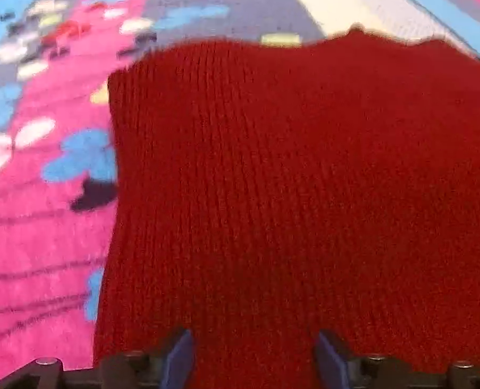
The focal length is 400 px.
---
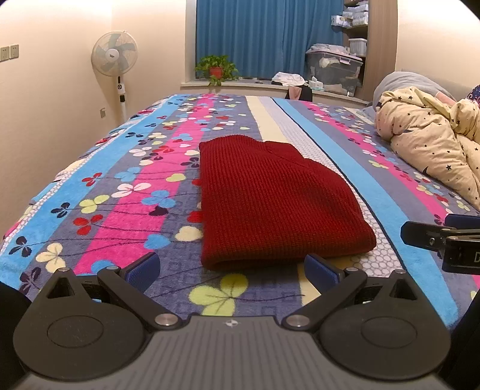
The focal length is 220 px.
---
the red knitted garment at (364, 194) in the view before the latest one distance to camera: 20.0 centimetres
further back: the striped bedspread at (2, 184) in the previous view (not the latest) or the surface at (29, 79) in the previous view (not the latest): the surface at (29, 79) in the previous view (not the latest)
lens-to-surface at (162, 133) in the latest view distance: 77.8 centimetres
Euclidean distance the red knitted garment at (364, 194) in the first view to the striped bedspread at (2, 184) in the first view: 25.3 centimetres
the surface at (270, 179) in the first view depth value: 20.6 centimetres
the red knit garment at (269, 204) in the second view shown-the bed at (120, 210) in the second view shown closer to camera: the red knit garment
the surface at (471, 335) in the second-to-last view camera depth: 14.8 centimetres
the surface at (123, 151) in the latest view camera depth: 62.7 centimetres
